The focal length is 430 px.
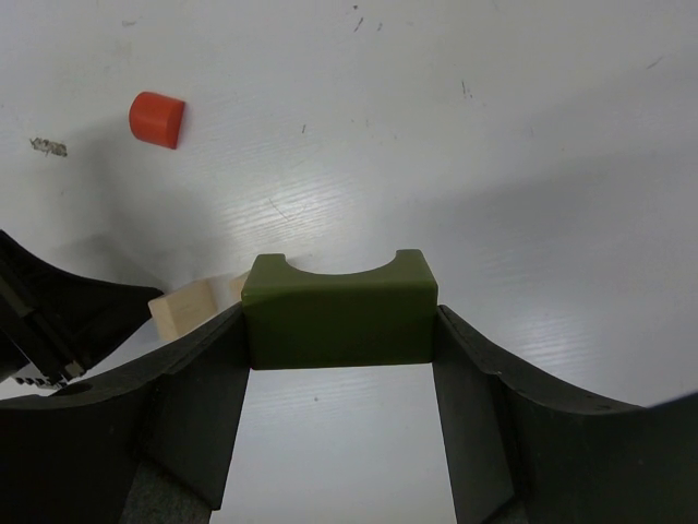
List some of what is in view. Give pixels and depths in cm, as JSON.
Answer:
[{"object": "dark green arch block", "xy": [340, 309], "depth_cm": 13.1}]

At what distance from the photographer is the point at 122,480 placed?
6.7 cm

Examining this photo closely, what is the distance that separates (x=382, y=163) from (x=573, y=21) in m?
0.16

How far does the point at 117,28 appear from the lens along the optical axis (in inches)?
12.33

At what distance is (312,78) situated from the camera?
0.30 metres

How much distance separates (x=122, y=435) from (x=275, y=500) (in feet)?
1.15

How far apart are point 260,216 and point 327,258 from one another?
0.198 feet

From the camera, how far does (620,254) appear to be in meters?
0.30

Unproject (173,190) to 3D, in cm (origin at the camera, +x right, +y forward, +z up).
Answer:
(-14.3, 32.9, 5.3)

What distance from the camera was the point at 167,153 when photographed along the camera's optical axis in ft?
1.07

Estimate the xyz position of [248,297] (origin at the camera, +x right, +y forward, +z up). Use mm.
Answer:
(-33, 129, -12)

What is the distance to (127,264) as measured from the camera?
343 millimetres

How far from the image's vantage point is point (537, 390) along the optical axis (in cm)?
7.6

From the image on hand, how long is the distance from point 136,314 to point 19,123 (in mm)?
182

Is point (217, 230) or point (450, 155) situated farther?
point (217, 230)

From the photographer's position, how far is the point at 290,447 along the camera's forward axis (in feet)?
1.16

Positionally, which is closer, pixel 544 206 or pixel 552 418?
pixel 552 418

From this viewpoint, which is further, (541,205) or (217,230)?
(217,230)
